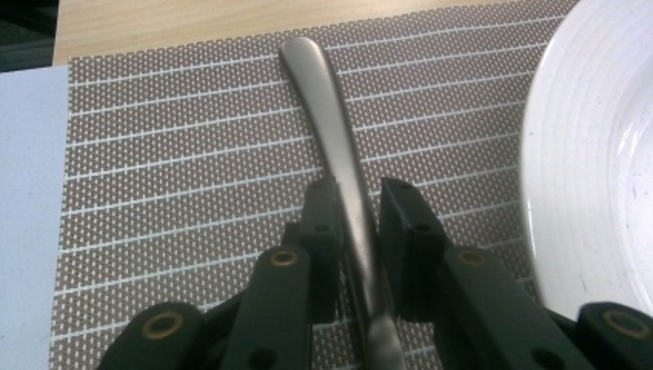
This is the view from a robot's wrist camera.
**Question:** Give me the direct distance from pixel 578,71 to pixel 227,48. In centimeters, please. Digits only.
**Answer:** 11.9

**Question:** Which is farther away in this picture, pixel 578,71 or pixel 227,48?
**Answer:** pixel 227,48

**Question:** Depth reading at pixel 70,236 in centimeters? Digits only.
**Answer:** 10.7

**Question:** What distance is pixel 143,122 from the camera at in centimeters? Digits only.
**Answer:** 12.0

